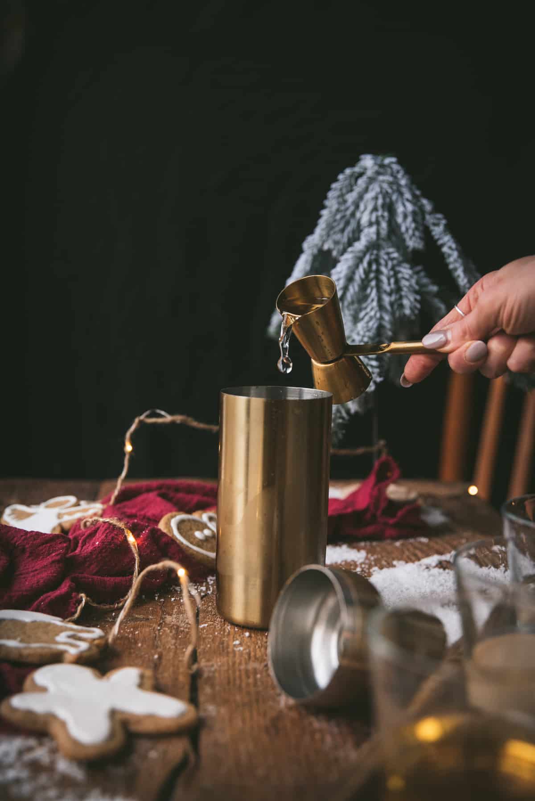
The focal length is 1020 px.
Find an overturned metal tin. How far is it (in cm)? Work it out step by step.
Location: (321, 637)
Edges: (314, 705), (329, 568)
Apparent span = sqrt((329 - 314)^2 + (705 - 568)^2) = 138 px
True span ≈ 9.1 cm
Distance from the camera = focal length * true span / apparent span = 1020 * 9.1 / 138 = 67.3 cm
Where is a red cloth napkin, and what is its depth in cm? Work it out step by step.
Location: (374, 508)
Edges: (328, 522), (415, 501)
Apparent span = sqrt((415 - 328)^2 + (522 - 501)^2) = 89 px
True span ≈ 8.4 cm
Distance from the camera = focal length * true span / apparent span = 1020 * 8.4 / 89 = 96.3 cm
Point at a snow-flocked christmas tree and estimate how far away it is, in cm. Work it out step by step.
Location: (379, 261)
Edges: (363, 410), (379, 155)
Apparent span = sqrt((379 - 363)^2 + (410 - 155)^2) = 256 px
True span ≈ 25.8 cm
Distance from the camera = focal length * true span / apparent span = 1020 * 25.8 / 256 = 102.8 cm
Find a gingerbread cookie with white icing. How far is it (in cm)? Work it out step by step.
Location: (193, 533)
Edges: (168, 513), (215, 551)
Apparent span = sqrt((215 - 168)^2 + (551 - 513)^2) = 60 px
True span ≈ 5.0 cm
Distance from the camera = focal length * true span / apparent span = 1020 * 5.0 / 60 = 85.0 cm
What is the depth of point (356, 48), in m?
1.38
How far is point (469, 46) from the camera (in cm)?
137.9
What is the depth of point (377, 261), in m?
1.00
